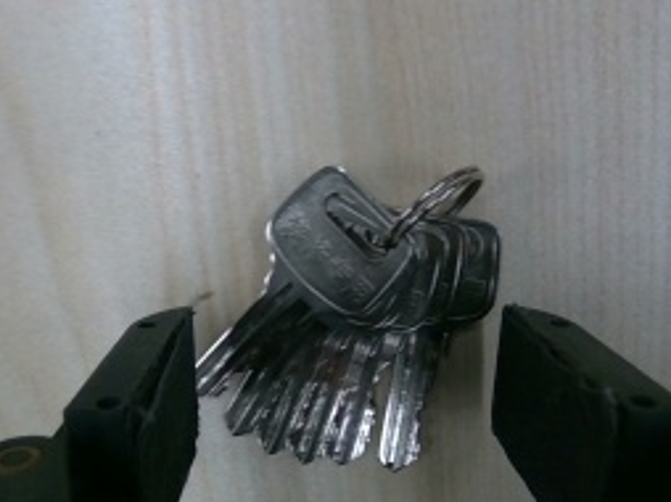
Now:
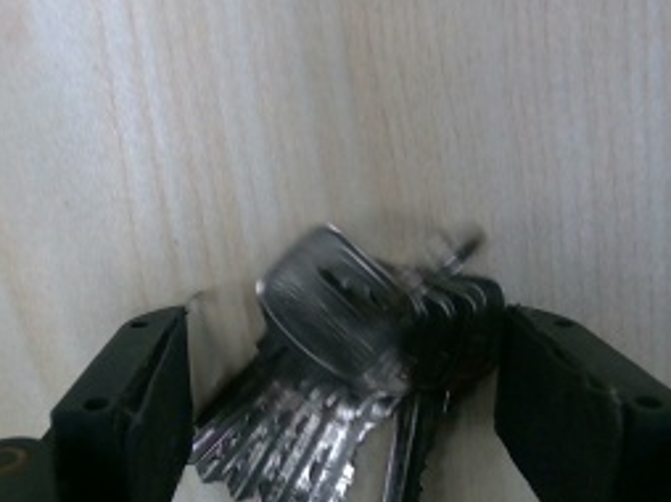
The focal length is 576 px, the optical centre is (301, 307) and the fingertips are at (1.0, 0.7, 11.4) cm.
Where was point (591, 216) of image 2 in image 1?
[596, 173]
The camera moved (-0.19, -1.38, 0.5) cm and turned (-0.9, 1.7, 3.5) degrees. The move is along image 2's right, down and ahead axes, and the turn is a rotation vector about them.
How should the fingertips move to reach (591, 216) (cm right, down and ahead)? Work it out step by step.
Same point in image 1: (596, 173)
Lens distortion: small
Without the rotation = (596, 173) rotated by (0.9, -1.7, -3.5) degrees = (567, 148)
Disparity in y = 148 - 216 = -68 px
Pixels from centre = 148 - 307 = -159 px
Depth = (focal length * move down - pixels from centre * move ahead) / disparity = (576 * (-1.38) - (-159) * 0.5) / (-68) = (-794.88 - (-79.5)) / (-68) = -715.38 / (-68) = 10.5 cm
Right of the camera = (x - centre x) * depth / focal length = (591 - 301) * 10.5 / 576 = 5.3 cm
Down from the camera = (y - centre y) * depth / focal length = (216 - 307) * 10.5 / 576 = -1.7 cm
Offset = (right, down, depth) - fingertips = (5.3, -1.7, 10.5) - (1.0, 0.7, 11.4) = (4.3, -2.4, -0.9) cm
Between the fingers? no
